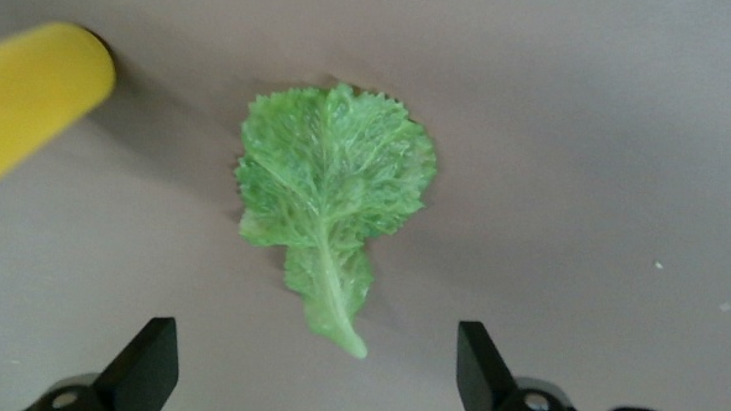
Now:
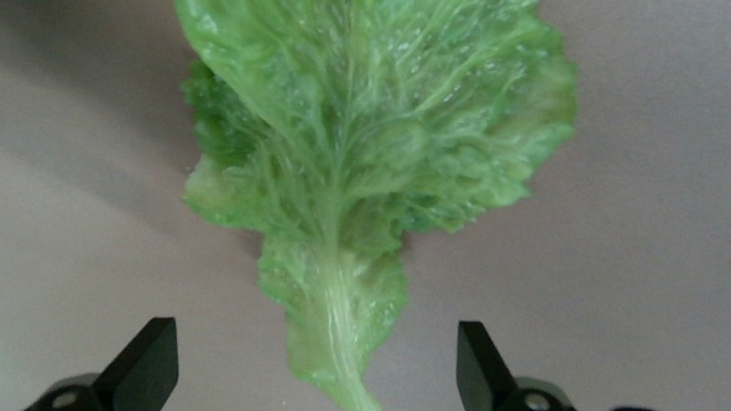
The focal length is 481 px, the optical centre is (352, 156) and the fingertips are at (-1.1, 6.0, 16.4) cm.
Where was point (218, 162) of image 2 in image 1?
[255, 212]
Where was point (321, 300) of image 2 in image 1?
[322, 280]
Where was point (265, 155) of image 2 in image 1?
[283, 204]
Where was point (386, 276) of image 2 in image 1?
[358, 264]
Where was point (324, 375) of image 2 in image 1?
[329, 326]
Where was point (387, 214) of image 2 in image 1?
[353, 228]
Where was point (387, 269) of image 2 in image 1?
[358, 260]
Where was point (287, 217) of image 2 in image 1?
[300, 235]
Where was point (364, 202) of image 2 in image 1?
[339, 222]
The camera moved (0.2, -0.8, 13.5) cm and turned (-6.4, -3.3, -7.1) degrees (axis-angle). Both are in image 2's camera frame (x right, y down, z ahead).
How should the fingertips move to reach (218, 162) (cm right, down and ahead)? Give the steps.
Same point in image 1: (255, 212)
Lens distortion: small
With the camera's turn undone = (255, 212) rotated by (6.4, 3.3, 7.1) degrees = (281, 147)
Parallax in x = 281 − 218 = 63 px
Pixels from centre = 281 − 352 = -71 px
Depth = (focal length × move right − pixels from centre × move ahead) ÷ parallax = (481 × 0.2 − (-71) × 13.5) ÷ 63 = (96.2 − (-958.5)) ÷ 63 = 1054.7 ÷ 63 = 16.7 cm
Right of the camera = (x − centre x) × depth ÷ focal length = (218 − 352) × 16.7 ÷ 481 = -4.7 cm
Down from the camera = (y − centre y) × depth ÷ focal length = (162 − 156) × 16.7 ÷ 481 = 0.2 cm
Offset = (right, down, depth) − fingertips = (-4.7, 0.2, 16.7) − (-1.1, 6.0, 16.4) = (-3.6, -5.8, 0.3) cm
Between the fingers? no
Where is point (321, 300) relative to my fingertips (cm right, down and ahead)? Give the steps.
Same point in image 1: (322, 280)
Lens distortion: small
With the camera's turn undone = (322, 280) rotated by (6.4, 3.3, 7.1) degrees = (339, 221)
Parallax in y = 221 − 300 = -79 px
Pixels from centre = 221 − 156 = 65 px
Depth = (focal length × move down − pixels from centre × move ahead) ÷ parallax = (481 × (-0.8) − 65 × 13.5) ÷ (-79) = (-384.8 − 877.5) ÷ (-79) = -1262.3 ÷ (-79) = 16.0 cm
Right of the camera = (x − centre x) × depth ÷ focal length = (321 − 352) × 16.0 ÷ 481 = -1.0 cm
Down from the camera = (y − centre y) × depth ÷ focal length = (300 − 156) × 16.0 ÷ 481 = 4.8 cm
Offset = (right, down, depth) − fingertips = (-1.0, 4.8, 16.0) − (-1.1, 6.0, 16.4) = (0.1, -1.2, -0.4) cm
Between the fingers? maybe
